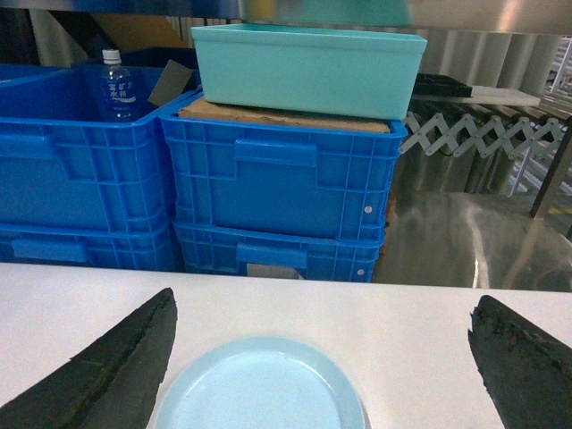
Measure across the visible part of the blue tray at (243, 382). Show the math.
Real size ≈ 17.6 cm
Edges: (172, 382), (349, 382)
Apparent size = 349 - 172 = 177 px
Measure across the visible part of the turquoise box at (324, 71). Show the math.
Real size ≈ 30.1 cm
Edges: (198, 63), (415, 78)
Apparent size = √((415 - 198)² + (78 - 63)²) = 218 px
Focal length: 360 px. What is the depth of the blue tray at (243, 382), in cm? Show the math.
Distance from the camera = focal length · real size / apparent size = 360 · 17.6 / 177 = 35.8 cm
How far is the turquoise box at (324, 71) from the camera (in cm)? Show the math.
Distance from the camera = focal length · real size / apparent size = 360 · 30.1 / 218 = 49.7 cm
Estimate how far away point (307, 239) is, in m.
0.52
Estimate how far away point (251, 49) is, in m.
0.48
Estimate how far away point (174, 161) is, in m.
0.49
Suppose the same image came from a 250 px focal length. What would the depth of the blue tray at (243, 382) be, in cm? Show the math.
Distance from the camera = focal length · real size / apparent size = 250 · 17.6 / 177 = 24.9 cm
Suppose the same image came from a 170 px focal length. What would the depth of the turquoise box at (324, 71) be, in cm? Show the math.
Distance from the camera = focal length · real size / apparent size = 170 · 30.1 / 218 = 23.5 cm
